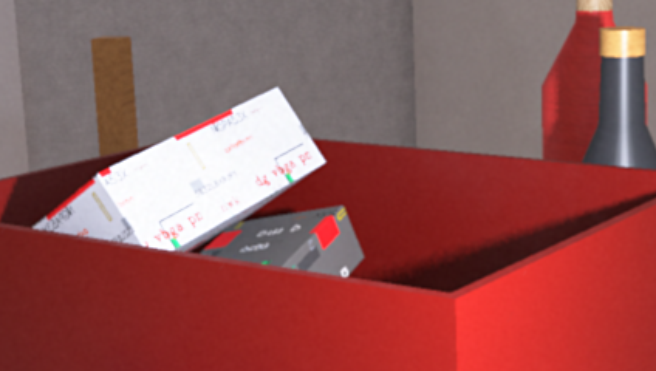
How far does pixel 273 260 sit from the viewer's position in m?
0.843

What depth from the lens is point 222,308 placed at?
2.216 ft

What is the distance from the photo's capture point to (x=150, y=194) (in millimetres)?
806

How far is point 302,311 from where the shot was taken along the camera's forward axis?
2.115ft

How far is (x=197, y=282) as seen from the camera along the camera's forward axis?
2.239 feet
